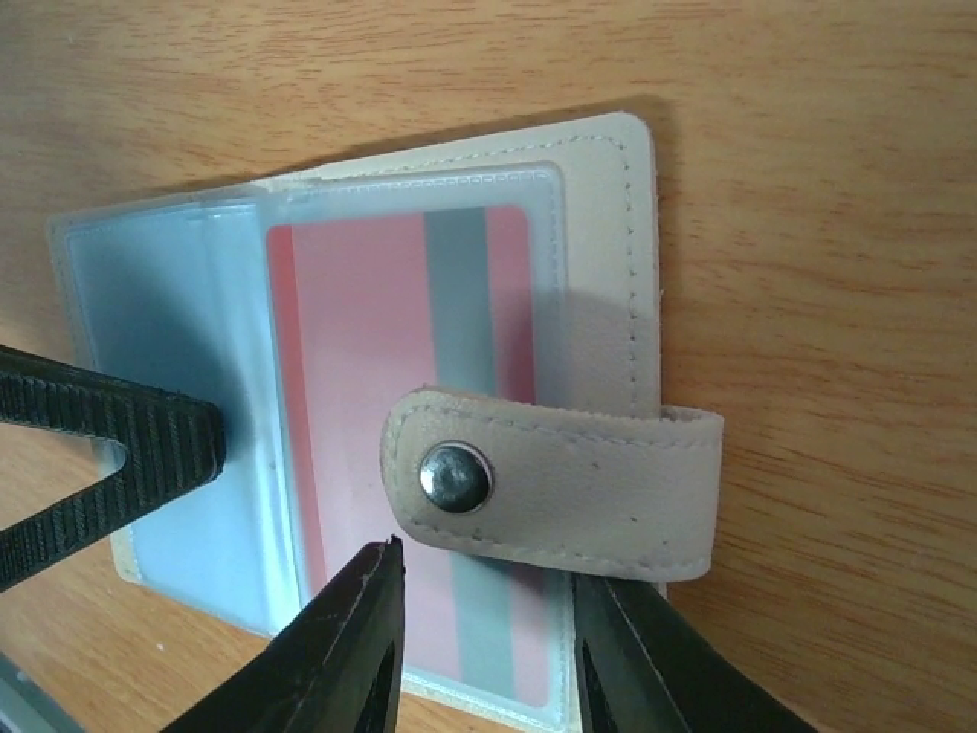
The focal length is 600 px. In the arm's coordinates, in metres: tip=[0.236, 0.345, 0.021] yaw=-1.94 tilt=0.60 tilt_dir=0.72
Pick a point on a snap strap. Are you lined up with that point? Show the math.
Snap strap: pixel (557, 484)
Where the gripper would land if it went straight down: (501, 563)
Offset right in the picture ~ 0.015 m
Offset up in the picture ~ 0.021 m
Picture right, in the arm's axes = (cos(yaw), sin(yaw)) = (cos(-1.94), sin(-1.94)) = (-0.361, -0.933)
Picture up, in the arm's axes = (-sin(yaw), cos(yaw)) = (0.933, -0.361)
Move = offset right * picture right + offset up * picture up = 0.015 * (-0.361, -0.933) + 0.021 * (0.933, -0.361) = (0.014, -0.022) m
Target = tip + move = (0.236, 0.345) + (0.014, -0.022) = (0.250, 0.323) m
Distance to move = sqrt(0.014**2 + (-0.022)**2) = 0.026 m
Lined up (within 0.02 m)? 0.026 >= 0.02, so no
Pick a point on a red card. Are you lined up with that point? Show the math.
Red card: pixel (359, 368)
Where the gripper would land if it went straight down: (501, 563)
Offset right in the picture ~ -0.028 m
Offset up in the picture ~ 0.030 m
Picture right, in the arm's axes = (cos(yaw), sin(yaw)) = (cos(-1.94), sin(-1.94)) = (-0.361, -0.933)
Picture up, in the arm's axes = (-sin(yaw), cos(yaw)) = (0.933, -0.361)
Move = offset right * picture right + offset up * picture up = -0.028 * (-0.361, -0.933) + 0.030 * (0.933, -0.361) = (0.038, 0.015) m
Target = tip + move = (0.236, 0.345) + (0.038, 0.015) = (0.274, 0.360) m
Distance to move = sqrt(0.038**2 + 0.015**2) = 0.041 m
Lined up (within 0.02 m)? 0.041 >= 0.02, so no
